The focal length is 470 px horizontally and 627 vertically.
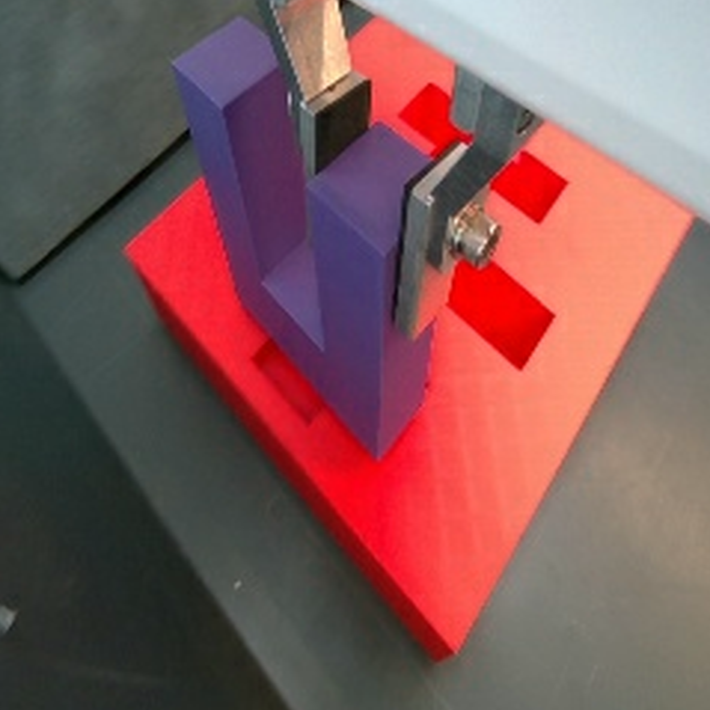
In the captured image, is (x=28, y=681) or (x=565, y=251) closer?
(x=28, y=681)

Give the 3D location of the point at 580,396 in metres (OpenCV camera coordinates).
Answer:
(0.108, 0.015, 0.223)

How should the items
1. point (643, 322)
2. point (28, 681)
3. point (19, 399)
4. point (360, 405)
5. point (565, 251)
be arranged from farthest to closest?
point (643, 322) > point (565, 251) > point (19, 399) > point (360, 405) > point (28, 681)

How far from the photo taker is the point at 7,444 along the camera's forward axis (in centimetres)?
19.3

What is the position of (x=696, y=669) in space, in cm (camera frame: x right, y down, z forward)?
(16.5, 11.4, 22.6)

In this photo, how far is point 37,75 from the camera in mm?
309

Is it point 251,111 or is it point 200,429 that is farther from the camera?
point 200,429

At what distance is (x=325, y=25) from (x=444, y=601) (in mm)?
161

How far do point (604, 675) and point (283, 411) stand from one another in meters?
0.182

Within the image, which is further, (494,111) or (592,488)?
(592,488)

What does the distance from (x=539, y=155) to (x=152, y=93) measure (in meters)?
0.279

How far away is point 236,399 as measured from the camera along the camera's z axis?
0.247 m

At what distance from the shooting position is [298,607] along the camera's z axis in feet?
0.774

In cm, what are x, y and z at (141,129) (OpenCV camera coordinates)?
(-16.2, -12.8, 34.7)

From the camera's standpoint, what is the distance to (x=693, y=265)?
0.318 meters

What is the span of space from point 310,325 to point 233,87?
7.2 centimetres

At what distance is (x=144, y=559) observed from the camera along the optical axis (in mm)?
213

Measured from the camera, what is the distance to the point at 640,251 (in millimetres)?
256

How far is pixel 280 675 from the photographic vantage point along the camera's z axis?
224 mm

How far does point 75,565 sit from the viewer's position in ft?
0.570

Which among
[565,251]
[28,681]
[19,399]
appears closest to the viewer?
[28,681]

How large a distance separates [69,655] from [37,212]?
26.0 centimetres

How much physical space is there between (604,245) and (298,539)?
20.6 cm
